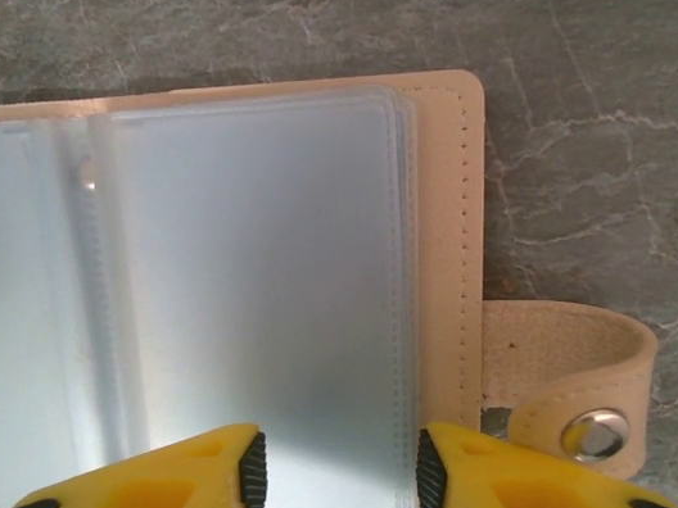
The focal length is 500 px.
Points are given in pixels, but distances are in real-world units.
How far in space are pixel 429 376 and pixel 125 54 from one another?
8.8 cm

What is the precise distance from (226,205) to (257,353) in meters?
0.029

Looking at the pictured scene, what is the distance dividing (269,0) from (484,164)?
1.99 inches

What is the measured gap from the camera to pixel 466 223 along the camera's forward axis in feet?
0.292

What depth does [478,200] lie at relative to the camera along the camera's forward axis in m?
0.089

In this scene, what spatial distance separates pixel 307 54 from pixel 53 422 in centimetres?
9.9

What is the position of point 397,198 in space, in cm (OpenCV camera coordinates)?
(1.0, -1.0, 8.9)

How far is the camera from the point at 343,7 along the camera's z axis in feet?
0.299

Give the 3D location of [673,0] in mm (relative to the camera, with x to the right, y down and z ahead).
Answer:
(54, -41, 80)

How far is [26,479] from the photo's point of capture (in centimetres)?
12.0

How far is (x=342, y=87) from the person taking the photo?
0.089 meters

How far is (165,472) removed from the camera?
0.231 ft

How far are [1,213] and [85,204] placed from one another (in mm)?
21

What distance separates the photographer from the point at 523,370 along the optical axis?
0.093 m

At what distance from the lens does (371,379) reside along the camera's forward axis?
9.4 cm

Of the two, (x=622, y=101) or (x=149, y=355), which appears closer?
(x=622, y=101)

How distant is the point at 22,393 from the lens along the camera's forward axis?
0.115 metres

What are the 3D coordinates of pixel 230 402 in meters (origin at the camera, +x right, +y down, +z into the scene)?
(-0.022, 0.030, 0.103)

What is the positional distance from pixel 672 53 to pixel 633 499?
2.73 inches
